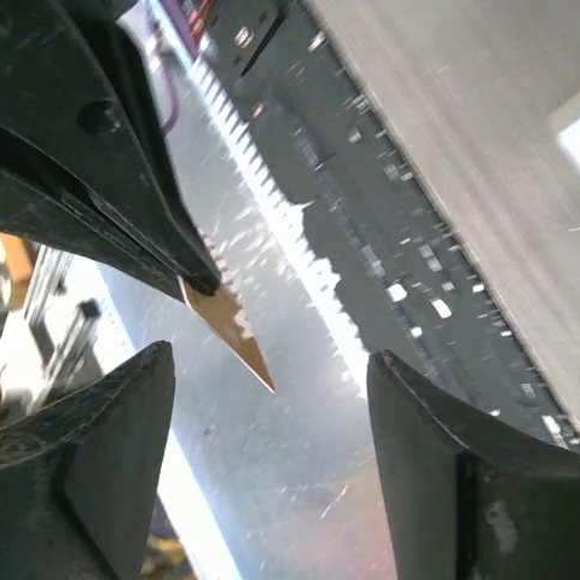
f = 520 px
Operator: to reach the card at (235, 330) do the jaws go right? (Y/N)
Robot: N.
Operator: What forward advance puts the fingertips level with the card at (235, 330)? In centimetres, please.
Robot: 1.6
